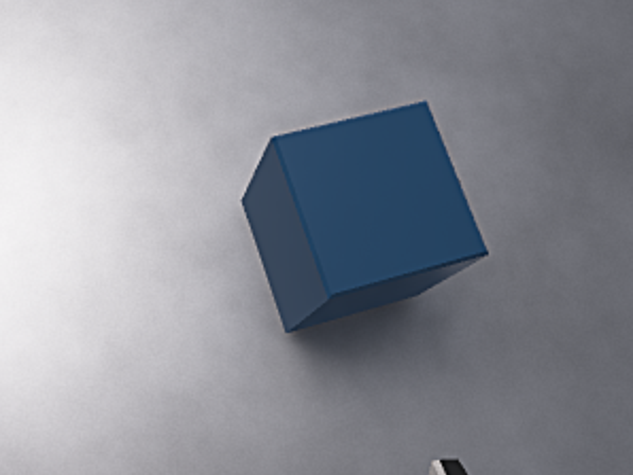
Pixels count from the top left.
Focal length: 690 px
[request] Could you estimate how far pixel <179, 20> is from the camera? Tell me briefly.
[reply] Maybe 29.8 cm.
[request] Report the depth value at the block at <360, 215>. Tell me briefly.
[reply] I'd say 22.7 cm.
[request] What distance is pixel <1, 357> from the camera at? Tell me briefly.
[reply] Its depth is about 23.2 cm.
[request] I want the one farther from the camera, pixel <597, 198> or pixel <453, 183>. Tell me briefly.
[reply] Pixel <597, 198> sits farther back.
